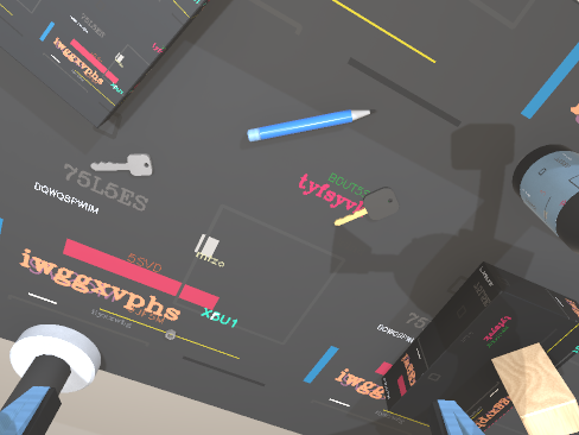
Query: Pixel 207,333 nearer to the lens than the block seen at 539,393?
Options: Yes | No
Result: No
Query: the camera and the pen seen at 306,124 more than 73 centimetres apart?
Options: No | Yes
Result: No
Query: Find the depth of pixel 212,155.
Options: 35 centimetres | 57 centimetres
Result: 35 centimetres
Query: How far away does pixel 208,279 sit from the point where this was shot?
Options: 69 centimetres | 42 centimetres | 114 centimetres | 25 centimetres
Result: 42 centimetres
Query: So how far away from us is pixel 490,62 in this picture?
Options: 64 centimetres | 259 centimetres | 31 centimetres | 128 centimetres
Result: 31 centimetres
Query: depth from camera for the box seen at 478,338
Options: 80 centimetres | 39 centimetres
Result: 39 centimetres
